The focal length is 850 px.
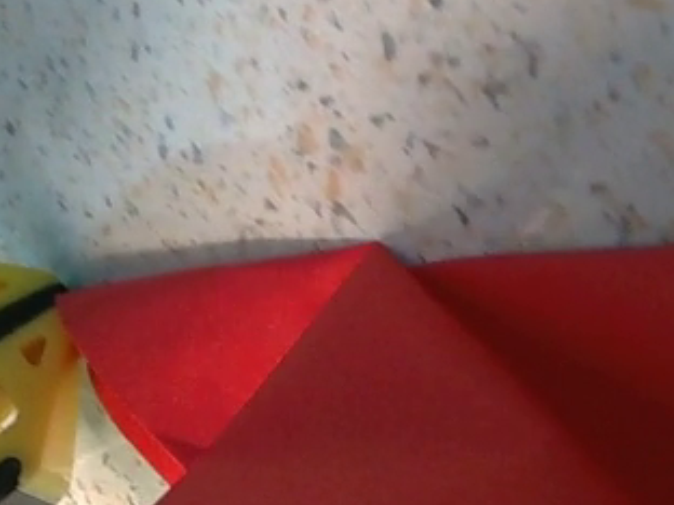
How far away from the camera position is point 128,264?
16.0cm

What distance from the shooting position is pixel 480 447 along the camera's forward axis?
0.224 ft

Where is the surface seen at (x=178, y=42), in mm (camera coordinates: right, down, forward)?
(-24, -32, 125)

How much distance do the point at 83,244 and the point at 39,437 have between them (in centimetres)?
3.8

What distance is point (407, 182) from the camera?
100mm

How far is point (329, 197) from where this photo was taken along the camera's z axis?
0.111m

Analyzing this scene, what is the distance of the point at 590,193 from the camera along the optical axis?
0.269 feet

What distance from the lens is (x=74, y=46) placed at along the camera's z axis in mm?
150

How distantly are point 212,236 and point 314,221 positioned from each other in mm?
26

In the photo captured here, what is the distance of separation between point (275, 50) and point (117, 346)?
0.167ft

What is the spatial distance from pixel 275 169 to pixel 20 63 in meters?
0.080

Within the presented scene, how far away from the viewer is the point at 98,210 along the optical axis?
0.163 metres

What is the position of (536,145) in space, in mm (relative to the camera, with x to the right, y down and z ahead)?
(20, -11, 85)

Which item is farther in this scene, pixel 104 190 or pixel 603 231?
pixel 104 190

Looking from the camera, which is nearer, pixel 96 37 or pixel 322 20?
pixel 322 20

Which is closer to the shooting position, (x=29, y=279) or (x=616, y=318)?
(x=616, y=318)

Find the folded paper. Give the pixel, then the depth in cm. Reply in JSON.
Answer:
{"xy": [554, 488], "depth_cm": 6.4}

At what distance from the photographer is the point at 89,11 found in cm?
14.3
